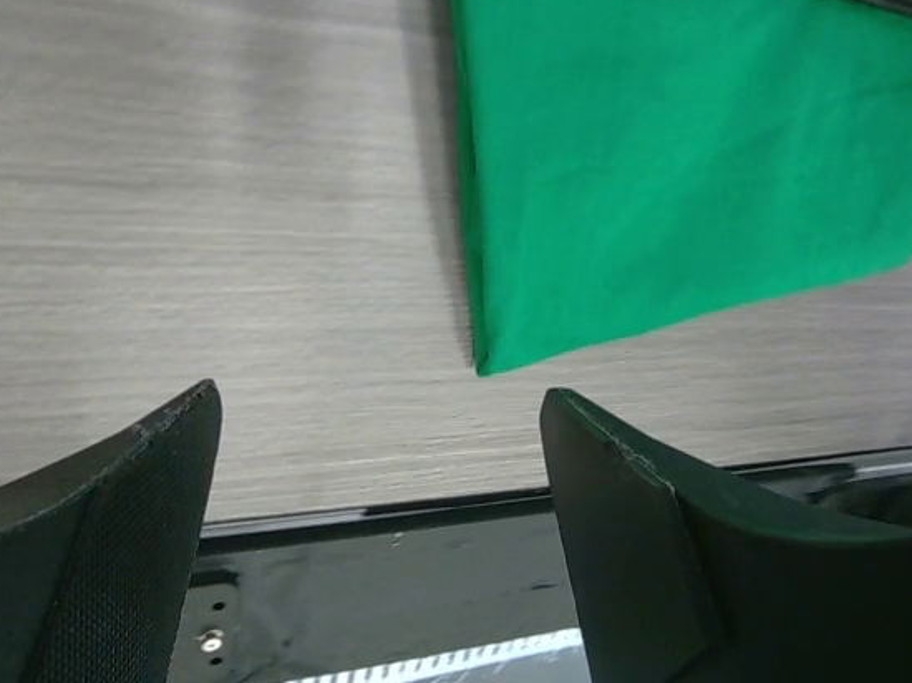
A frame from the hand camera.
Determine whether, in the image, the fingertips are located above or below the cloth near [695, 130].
below
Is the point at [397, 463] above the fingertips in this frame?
no
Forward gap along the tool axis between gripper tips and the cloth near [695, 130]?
167 millimeters
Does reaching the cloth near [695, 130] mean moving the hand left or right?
right
